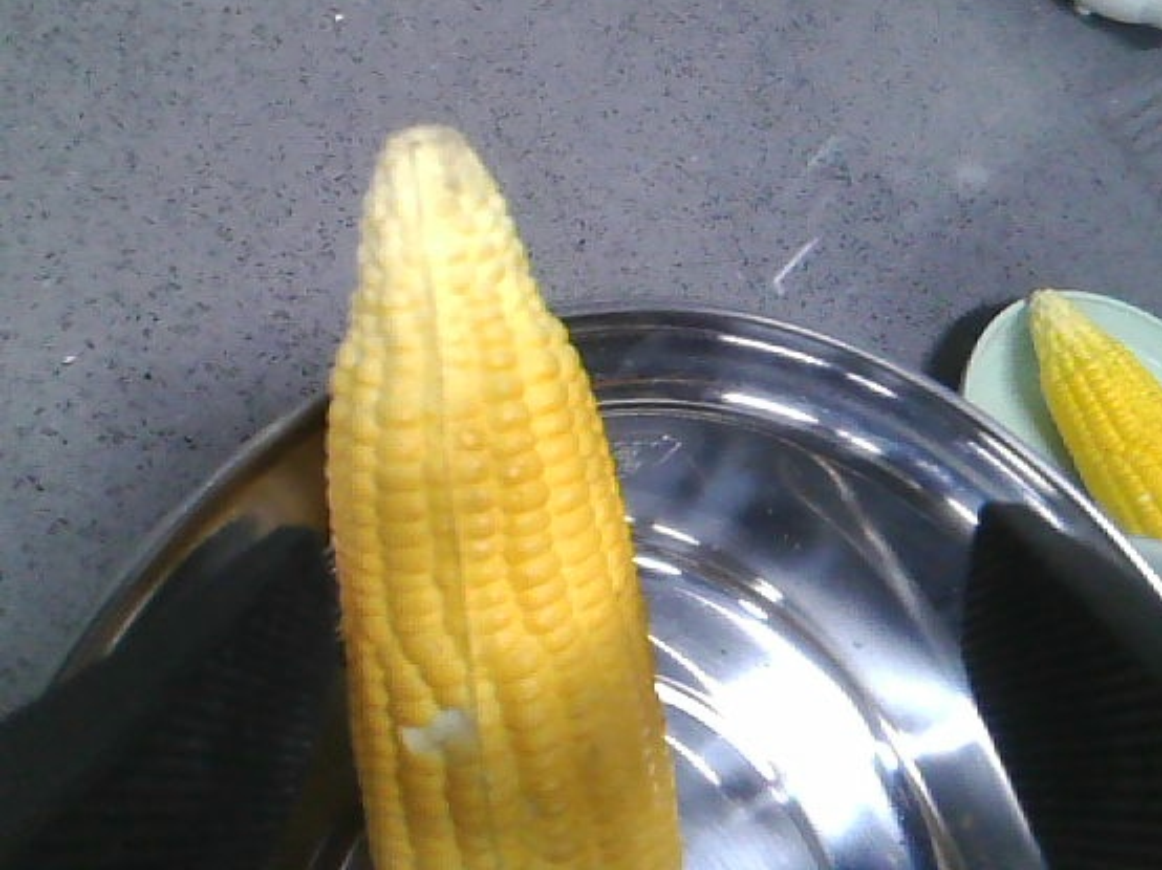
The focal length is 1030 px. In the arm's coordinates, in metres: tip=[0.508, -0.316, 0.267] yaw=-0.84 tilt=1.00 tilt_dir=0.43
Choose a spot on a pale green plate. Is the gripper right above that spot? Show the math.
Pale green plate: pixel (999, 386)
Spot straight below the gripper: (545, 653)
Offset right in the image ≈ 0.246 m
Offset up in the image ≈ 0.170 m
Image right, in the arm's axes = (cos(yaw), sin(yaw)) = (cos(-0.84), sin(-0.84)) = (0.667, -0.745)
Image up, in the arm's axes = (-sin(yaw), cos(yaw)) = (0.745, 0.667)
Move = offset right × image right + offset up × image up = 0.246 × (0.667, -0.745) + 0.170 × (0.745, 0.667) = (0.291, -0.070) m
New position = tip + move = (0.508, -0.316) + (0.291, -0.070) = (0.799, -0.386) m
Distance to move = √(0.291² + (-0.070)²) = 0.299 m
Lined up (within 0.02 m)? 0.299 ≥ 0.02, so no
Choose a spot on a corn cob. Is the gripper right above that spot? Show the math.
Corn cob: pixel (506, 713)
Spot straight below the gripper: (545, 653)
Offset right in the image ≈ -0.004 m
Offset up in the image ≈ -0.007 m
Image right, in the arm's axes = (cos(yaw), sin(yaw)) = (cos(-0.84), sin(-0.84)) = (0.667, -0.745)
Image up, in the arm's axes = (-sin(yaw), cos(yaw)) = (0.745, 0.667)
Move = offset right × image right + offset up × image up = -0.004 × (0.667, -0.745) + (-0.007) × (0.745, 0.667) = (-0.008, -0.002) m
New position = tip + move = (0.508, -0.316) + (-0.008, -0.002) = (0.500, -0.318) m
Distance to move = √((-0.008)² + (-0.002)²) = 0.008 m
Lined up (within 0.02 m)? 0.008 < 0.02, so yes
